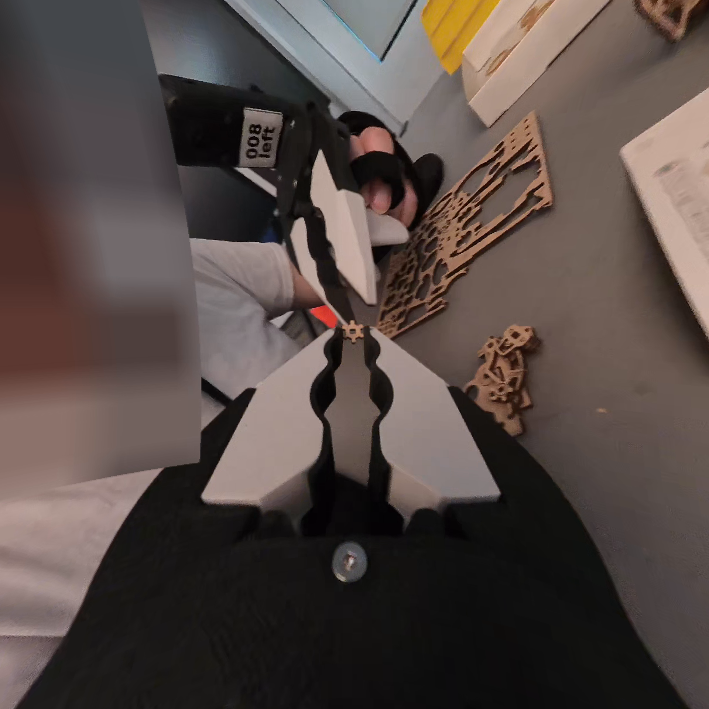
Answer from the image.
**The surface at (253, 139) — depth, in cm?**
21.1 centimeters

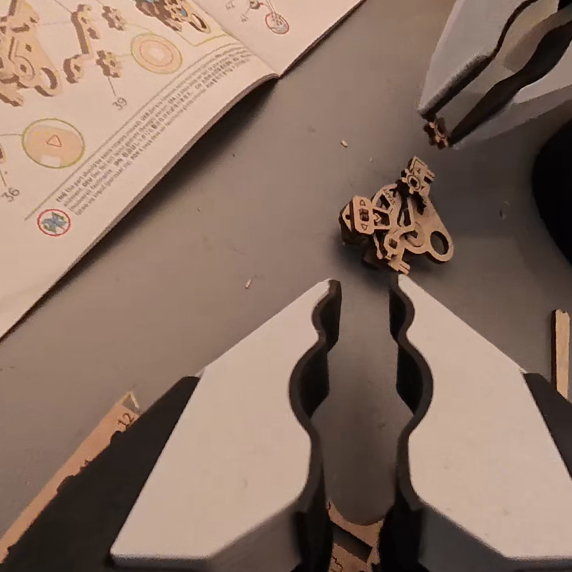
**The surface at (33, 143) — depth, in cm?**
15.4 centimeters

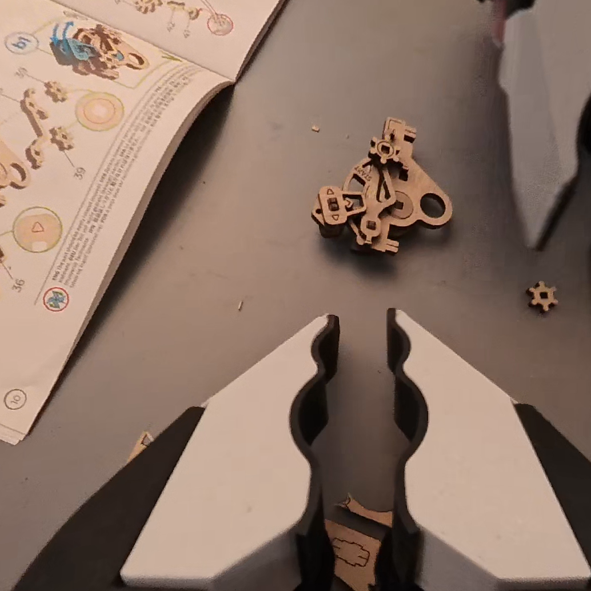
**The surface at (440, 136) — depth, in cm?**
19.3 centimeters

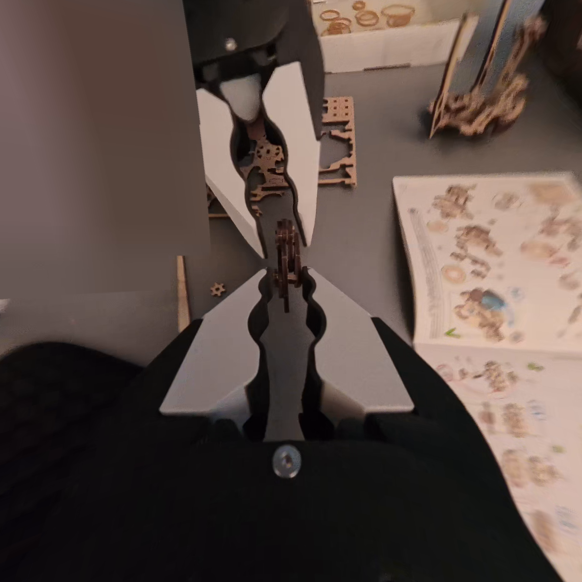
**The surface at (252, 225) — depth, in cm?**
15.8 centimeters

